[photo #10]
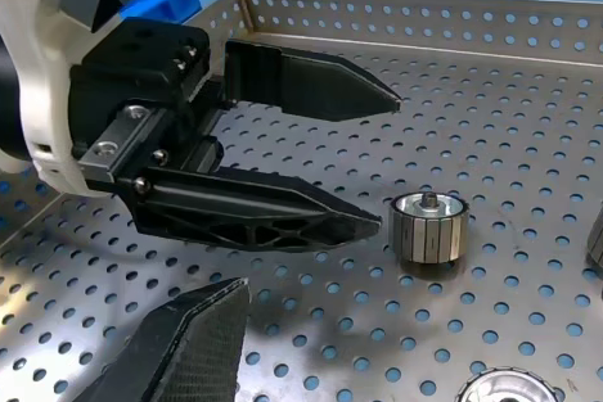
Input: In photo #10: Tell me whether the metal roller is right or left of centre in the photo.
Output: right
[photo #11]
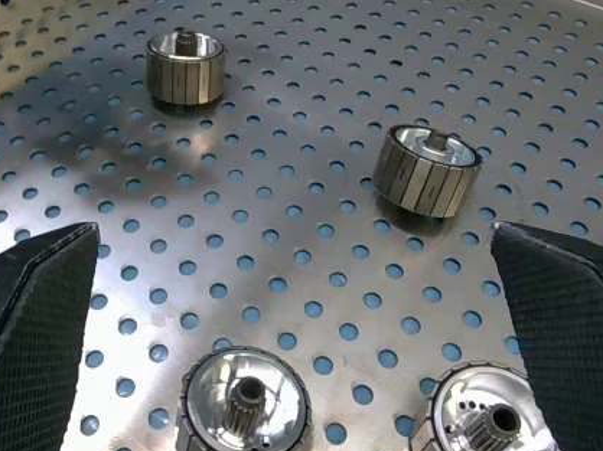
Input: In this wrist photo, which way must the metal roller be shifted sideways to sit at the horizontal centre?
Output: left
